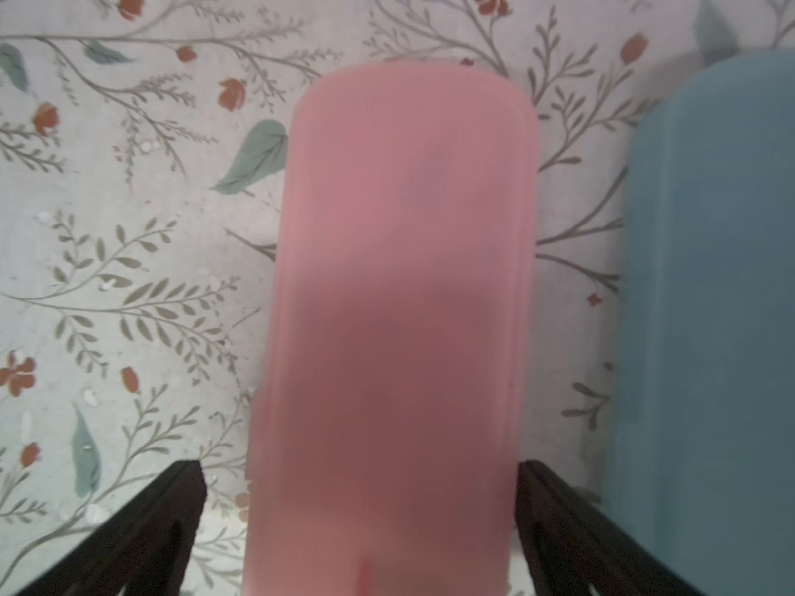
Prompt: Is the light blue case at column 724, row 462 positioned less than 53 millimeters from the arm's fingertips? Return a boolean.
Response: False

